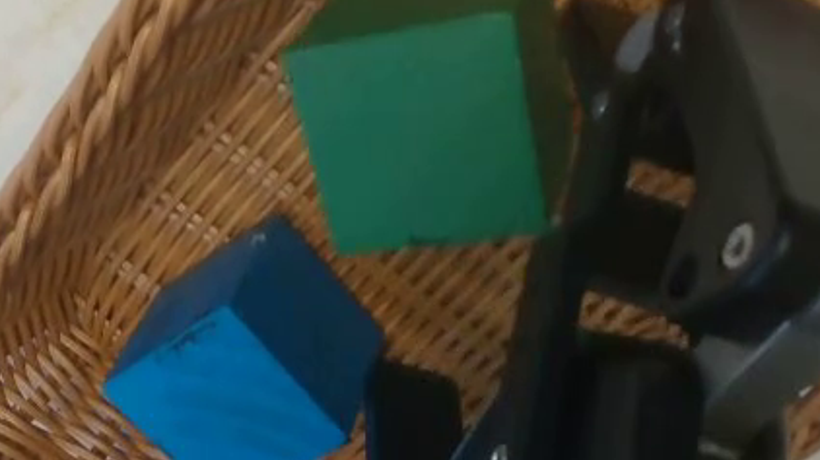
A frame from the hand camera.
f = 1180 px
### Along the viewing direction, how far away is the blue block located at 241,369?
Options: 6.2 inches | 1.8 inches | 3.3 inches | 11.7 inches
11.7 inches

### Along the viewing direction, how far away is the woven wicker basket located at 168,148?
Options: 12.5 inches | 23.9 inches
12.5 inches

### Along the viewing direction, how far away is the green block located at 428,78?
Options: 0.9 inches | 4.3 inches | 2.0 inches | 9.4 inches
9.4 inches

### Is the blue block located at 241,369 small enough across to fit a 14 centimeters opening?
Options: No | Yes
Yes

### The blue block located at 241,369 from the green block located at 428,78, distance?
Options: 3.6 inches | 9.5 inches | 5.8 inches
3.6 inches

